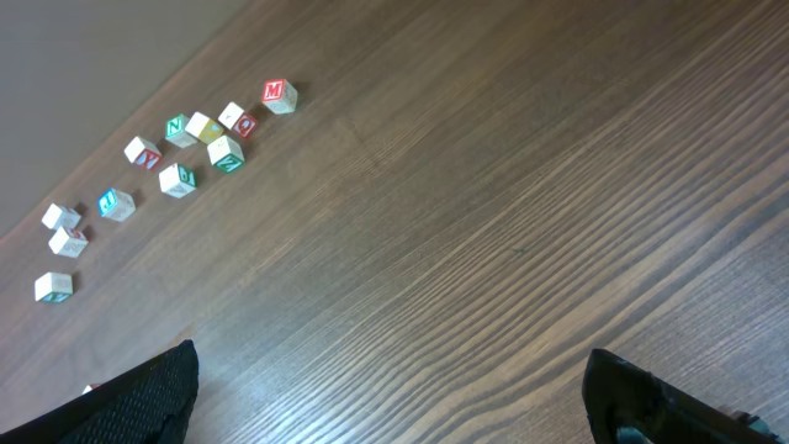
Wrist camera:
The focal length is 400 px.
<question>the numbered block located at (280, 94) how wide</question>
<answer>The breadth of the numbered block located at (280, 94) is about 1.7 inches.</answer>
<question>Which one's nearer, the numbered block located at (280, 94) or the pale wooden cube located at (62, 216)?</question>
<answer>Between the numbered block located at (280, 94) and the pale wooden cube located at (62, 216), the lens is nearest to the numbered block.</answer>
